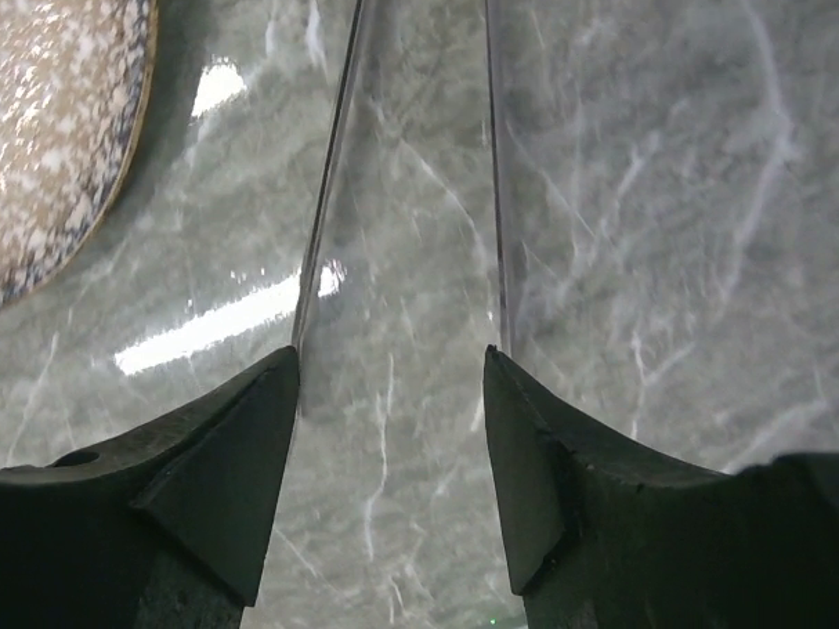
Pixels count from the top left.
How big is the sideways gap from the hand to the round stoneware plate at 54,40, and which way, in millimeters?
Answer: My estimate is 116 mm left.
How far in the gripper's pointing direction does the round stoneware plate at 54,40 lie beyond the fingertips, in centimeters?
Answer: 10.3 cm in the pointing direction.
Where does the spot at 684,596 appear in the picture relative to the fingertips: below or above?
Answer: The spot at 684,596 appears below the fingertips in the picture.
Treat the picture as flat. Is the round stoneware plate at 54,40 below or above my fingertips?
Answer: The round stoneware plate at 54,40 appears above the fingertips in the picture.
